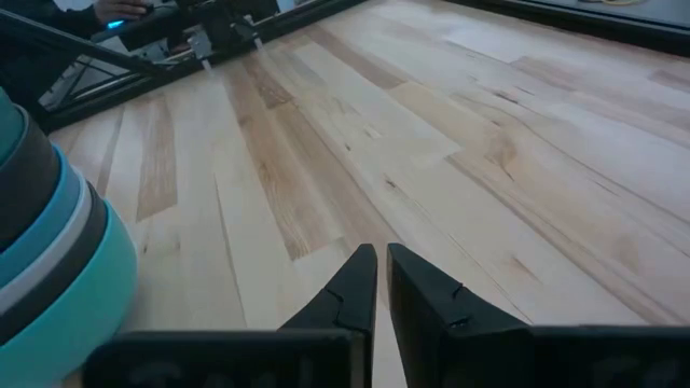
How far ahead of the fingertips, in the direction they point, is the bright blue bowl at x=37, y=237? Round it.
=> Approx. 0.07 m.
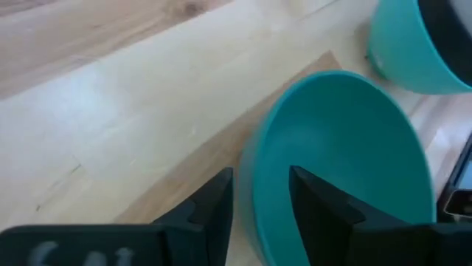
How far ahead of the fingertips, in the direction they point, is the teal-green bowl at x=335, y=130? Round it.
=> Approx. 0.09 m.
